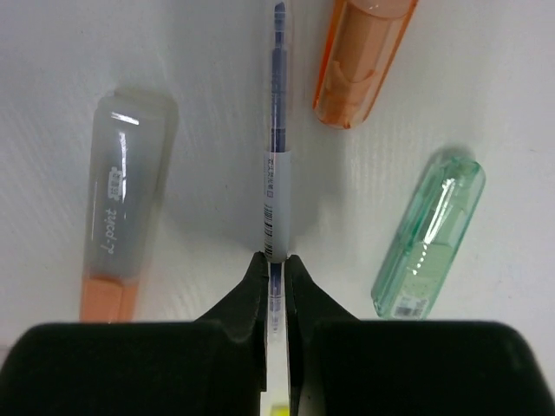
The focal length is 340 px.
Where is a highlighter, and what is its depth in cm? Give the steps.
Location: (367, 28)
Edge pixels: (324, 52), (389, 67)
Apparent size = √((389 - 324)² + (67 - 52)²) = 67 px
Physical size ≈ 2.1 cm
Distance from the camera = focal length × physical size / apparent size = 340 × 2.1 / 67 = 10.7 cm
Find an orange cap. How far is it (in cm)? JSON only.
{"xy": [107, 299], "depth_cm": 14.6}
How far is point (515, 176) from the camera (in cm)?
14.3
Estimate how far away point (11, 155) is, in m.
0.127
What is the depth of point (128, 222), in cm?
13.3
